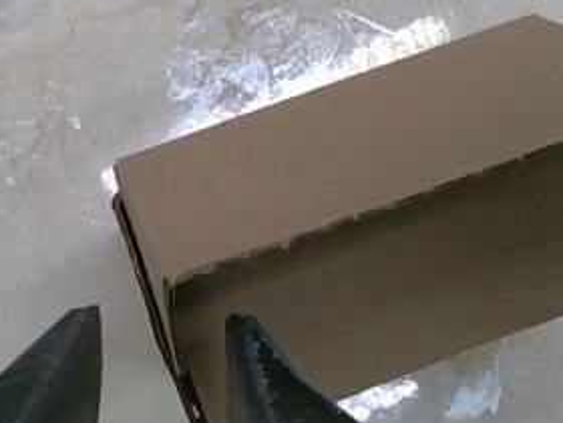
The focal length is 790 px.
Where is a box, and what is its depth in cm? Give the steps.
Location: (356, 258)
Endpoints: (388, 66), (486, 341)
Size in pixels = sqrt((486 - 388)^2 + (341 - 66)^2) = 292 px
True size: about 6.8 cm
Distance from the camera = focal length * true size / size in pixels = 790 * 6.8 / 292 = 18.4 cm
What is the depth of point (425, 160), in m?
0.144
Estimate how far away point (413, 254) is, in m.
0.181
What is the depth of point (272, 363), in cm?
11.5
